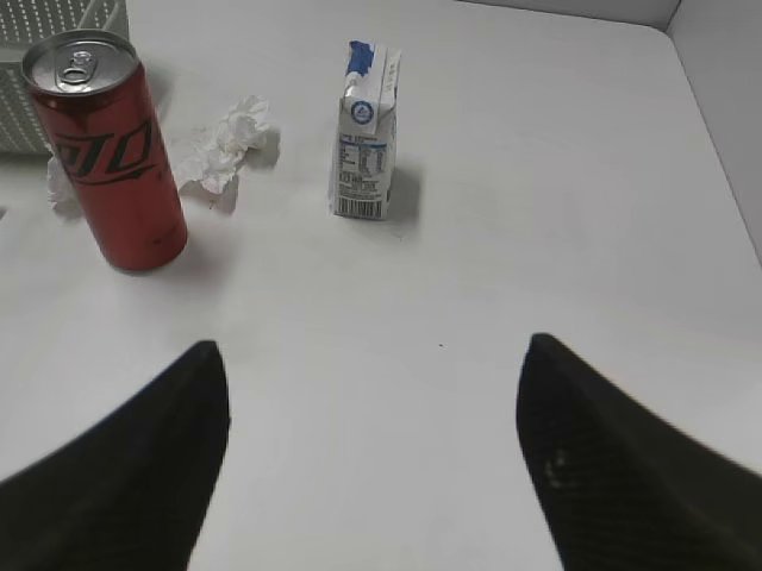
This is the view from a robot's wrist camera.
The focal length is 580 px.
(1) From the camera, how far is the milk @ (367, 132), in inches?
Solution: 14.1 inches
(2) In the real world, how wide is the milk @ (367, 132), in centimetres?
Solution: 3.8 centimetres
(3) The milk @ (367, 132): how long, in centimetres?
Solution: 11.6 centimetres
